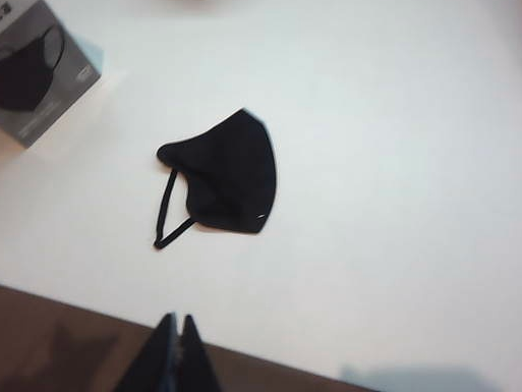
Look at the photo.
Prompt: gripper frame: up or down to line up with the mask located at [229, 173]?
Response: Shift down.

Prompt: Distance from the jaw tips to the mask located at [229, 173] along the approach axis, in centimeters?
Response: 28.7 centimeters or so.

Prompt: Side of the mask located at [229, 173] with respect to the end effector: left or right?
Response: Hmm, right.

